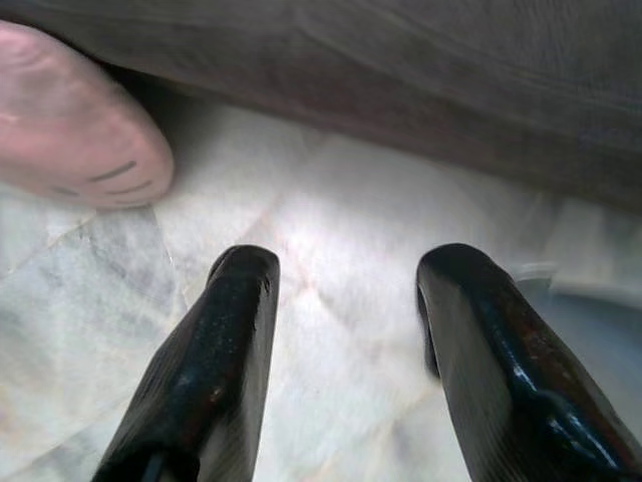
**Question:** distance camera the surface at (594, 261)
I need it in inches. Digits only.
**Answer:** 23.6

**Question:** Compared with the surface at (53, 340), is the surface at (71, 44) farther from the camera?
**Answer:** no

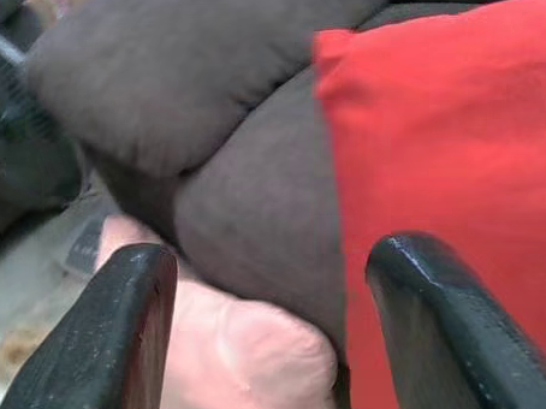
**Question:** distance camera the surface at (237, 288)
I need it in inches. Digits only.
**Answer:** 21.8

**Question:** Compared with the surface at (4, 178), is the surface at (411, 285) farther from the camera?
**Answer:** no

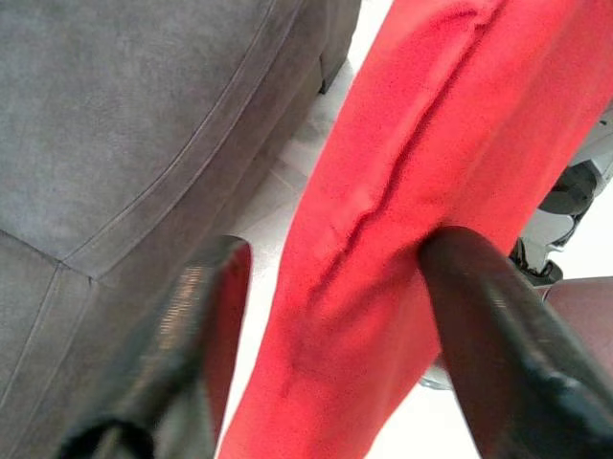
**Question:** distance camera the surface at (521, 332)
I need it in inches. Digits only.
**Answer:** 2.4

**Question:** Compared with the surface at (438, 185), is the surface at (170, 316) farther from the camera?
**Answer:** no

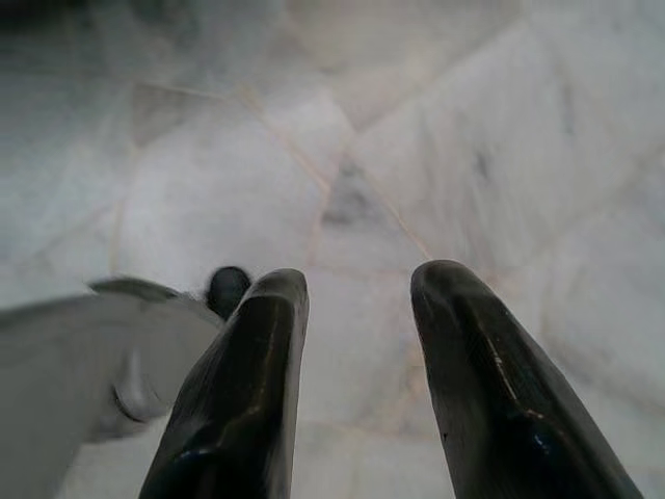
**Question:** distance camera the surface at (517, 111)
I need it in inches. Digits only.
**Answer:** 26.6

